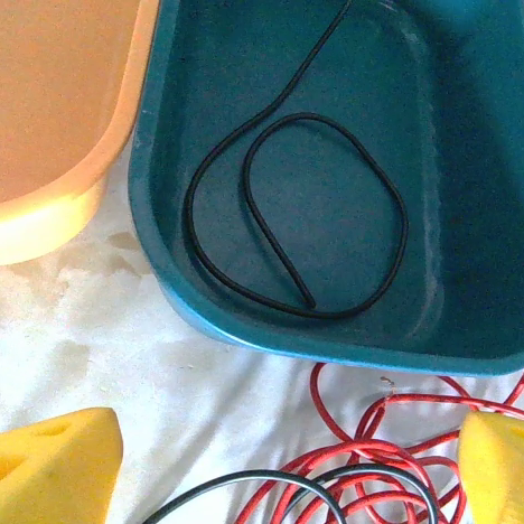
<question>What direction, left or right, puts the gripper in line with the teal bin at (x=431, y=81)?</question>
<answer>Pretty sure it's right.</answer>
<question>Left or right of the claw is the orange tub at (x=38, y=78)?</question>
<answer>Left.</answer>
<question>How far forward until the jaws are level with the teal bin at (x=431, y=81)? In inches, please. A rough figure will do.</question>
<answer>Something like 9in.</answer>
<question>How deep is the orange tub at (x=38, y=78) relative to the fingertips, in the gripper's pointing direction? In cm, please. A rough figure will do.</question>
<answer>Approximately 13cm.</answer>
